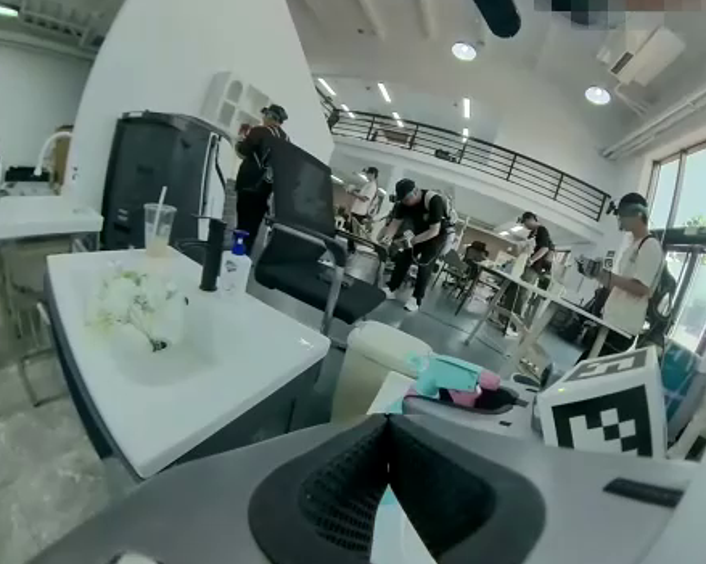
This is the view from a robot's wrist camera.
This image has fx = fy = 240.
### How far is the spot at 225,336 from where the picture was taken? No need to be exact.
Looks like 44cm.

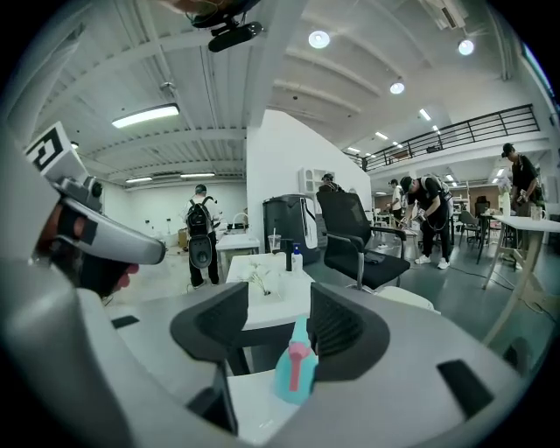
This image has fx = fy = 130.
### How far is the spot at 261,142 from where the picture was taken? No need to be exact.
Looks like 212cm.

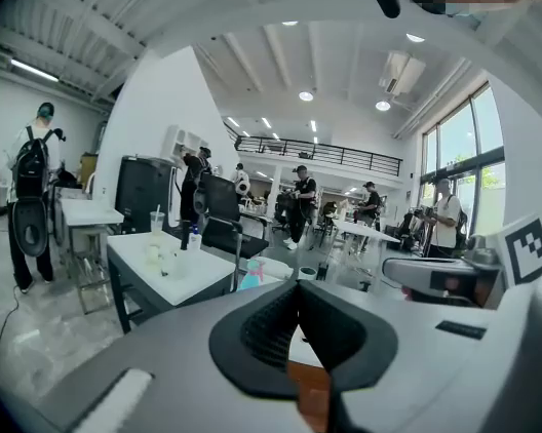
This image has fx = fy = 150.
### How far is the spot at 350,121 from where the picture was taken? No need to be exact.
Looks like 510cm.

